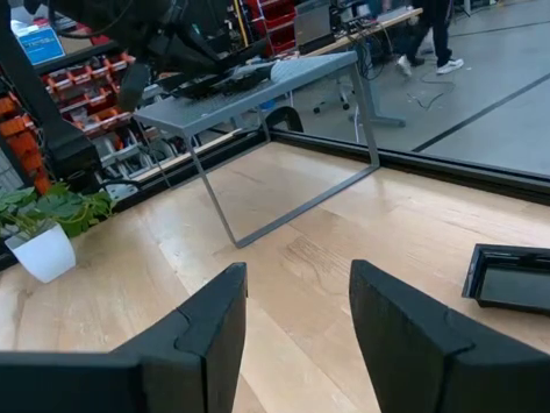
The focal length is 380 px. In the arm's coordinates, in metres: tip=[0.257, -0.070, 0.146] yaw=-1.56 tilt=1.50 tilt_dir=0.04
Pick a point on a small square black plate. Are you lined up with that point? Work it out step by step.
Small square black plate: pixel (521, 278)
Spot straight below the gripper: below the image
Error right in the image ≈ 0.134 m
Error up in the image ≈ 0.132 m
Image right, in the arm's axes = (cos(yaw), sin(yaw)) = (cos(-1.56), sin(-1.56)) = (0.011, -1.000)
Image up, in the arm's axes = (-sin(yaw), cos(yaw)) = (1.000, 0.011)
Move = error right × image right + error up × image up = 0.134 × (0.011, -1.000) + 0.132 × (1.000, 0.011) = (0.133, -0.133) m
Target = tip + move = (0.257, -0.070) + (0.133, -0.133) = (0.390, -0.203) m
Length of the move = √(0.133² + (-0.133)²) = 0.188 m
Lined up (within 0.02 m)? 0.188 ≥ 0.02, so no
